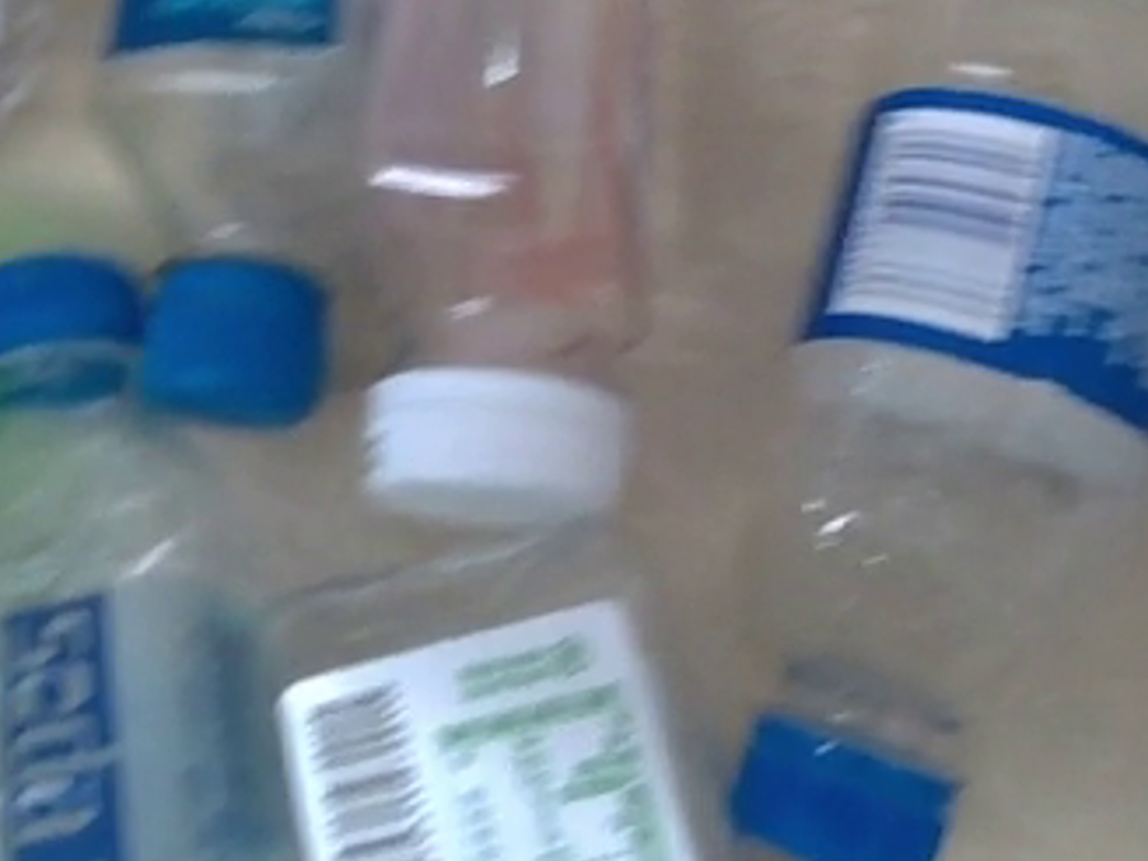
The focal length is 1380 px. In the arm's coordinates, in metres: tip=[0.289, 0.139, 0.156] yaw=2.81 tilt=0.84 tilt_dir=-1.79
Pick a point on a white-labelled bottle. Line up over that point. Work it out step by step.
White-labelled bottle: pixel (1023, 215)
Going straight down, the gripper lands at: (610, 825)
Error right in the picture ≈ 0.062 m
Error up in the picture ≈ 0.083 m
Picture right, in the arm's axes = (cos(yaw), sin(yaw)) = (cos(2.81), sin(2.81)) = (-0.946, 0.326)
Picture up, in the arm's axes = (-sin(yaw), cos(yaw)) = (-0.326, -0.946)
Move = error right × picture right + error up × picture up = 0.062 × (-0.946, 0.326) + 0.083 × (-0.326, -0.946) = (-0.086, -0.058) m
New position = tip + move = (0.289, 0.139) + (-0.086, -0.058) = (0.203, 0.081) m
Length of the move = √((-0.086)² + (-0.058)²) = 0.104 m
Lined up already (within 0.02 m)? 0.104 ≥ 0.02, so no
